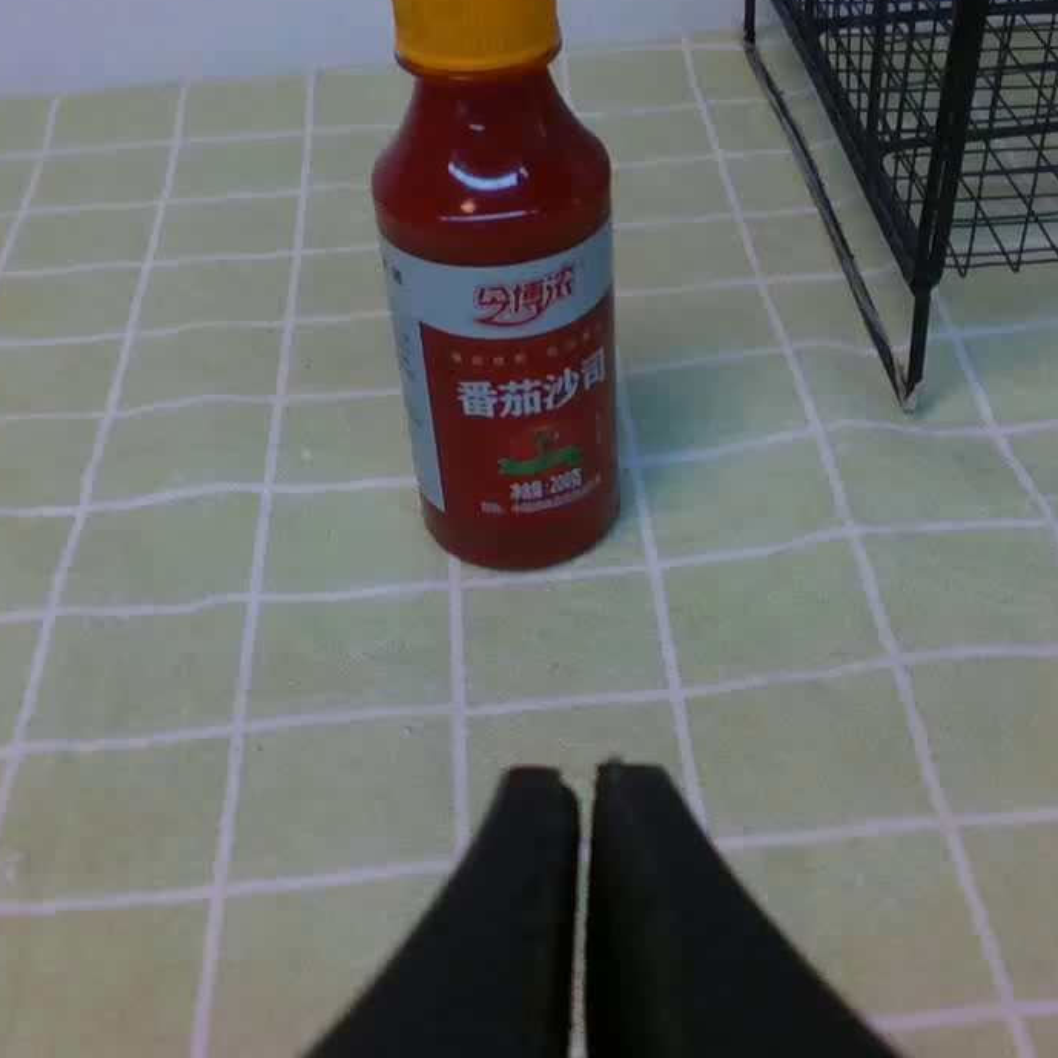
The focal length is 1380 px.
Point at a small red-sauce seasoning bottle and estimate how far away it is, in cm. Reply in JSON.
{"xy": [489, 180], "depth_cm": 27.1}
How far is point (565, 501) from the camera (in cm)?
32.5
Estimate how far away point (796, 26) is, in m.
0.46
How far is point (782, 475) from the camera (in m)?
0.36
